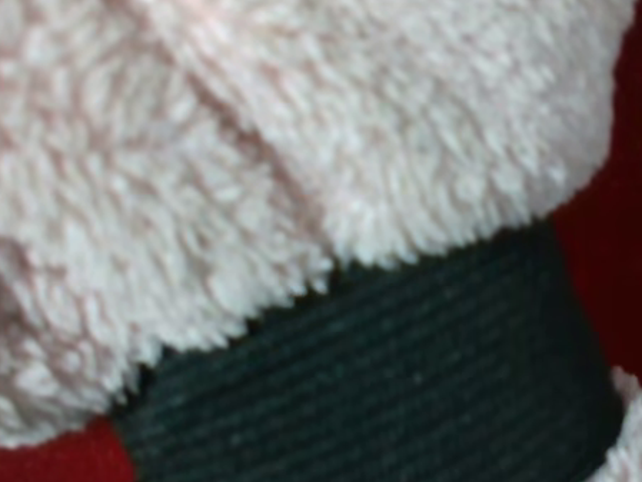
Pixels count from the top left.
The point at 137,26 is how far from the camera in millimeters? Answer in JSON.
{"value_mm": 73}

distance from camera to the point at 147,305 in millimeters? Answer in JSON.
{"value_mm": 73}

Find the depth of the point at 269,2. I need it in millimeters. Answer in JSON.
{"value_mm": 73}

